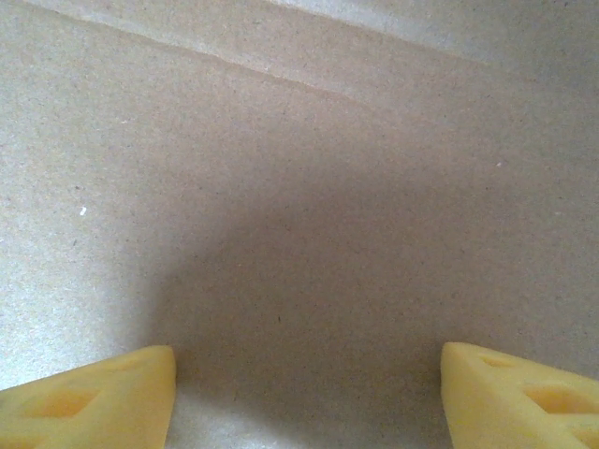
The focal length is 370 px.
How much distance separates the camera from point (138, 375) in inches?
2.97

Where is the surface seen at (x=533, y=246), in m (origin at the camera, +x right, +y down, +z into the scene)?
(0.061, 0.005, 0.096)

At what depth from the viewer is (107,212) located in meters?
0.099

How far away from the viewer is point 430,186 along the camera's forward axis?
9.7 centimetres

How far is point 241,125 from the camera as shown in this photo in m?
0.099

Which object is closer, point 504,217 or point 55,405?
point 55,405

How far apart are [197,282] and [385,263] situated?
5.0cm

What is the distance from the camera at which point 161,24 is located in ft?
0.328

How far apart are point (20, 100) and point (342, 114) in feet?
0.290

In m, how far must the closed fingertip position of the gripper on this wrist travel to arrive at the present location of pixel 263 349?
0.013

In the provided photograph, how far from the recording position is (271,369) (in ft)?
0.319

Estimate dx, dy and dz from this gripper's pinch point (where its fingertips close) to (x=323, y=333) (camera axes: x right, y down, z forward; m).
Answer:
(0.004, -0.007, 0.004)

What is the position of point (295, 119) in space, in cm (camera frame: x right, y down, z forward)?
(-0.1, -2.9, 9.8)

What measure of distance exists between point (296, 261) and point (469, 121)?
59mm

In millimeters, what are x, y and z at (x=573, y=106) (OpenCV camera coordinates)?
(72, -32, 96)

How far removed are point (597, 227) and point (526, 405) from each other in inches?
2.35

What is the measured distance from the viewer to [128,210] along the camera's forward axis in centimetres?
9.9

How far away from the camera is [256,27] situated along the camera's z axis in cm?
9.9

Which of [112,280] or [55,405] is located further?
[112,280]

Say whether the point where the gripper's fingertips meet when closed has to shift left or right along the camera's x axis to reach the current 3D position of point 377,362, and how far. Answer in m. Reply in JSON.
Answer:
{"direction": "right", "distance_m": 0.018}

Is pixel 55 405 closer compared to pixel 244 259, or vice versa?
pixel 55 405

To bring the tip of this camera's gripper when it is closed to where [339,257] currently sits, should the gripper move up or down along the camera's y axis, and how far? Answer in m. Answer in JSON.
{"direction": "up", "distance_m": 0.027}

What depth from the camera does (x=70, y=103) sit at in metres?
0.100

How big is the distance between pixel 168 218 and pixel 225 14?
57 mm

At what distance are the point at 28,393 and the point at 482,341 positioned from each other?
0.102m
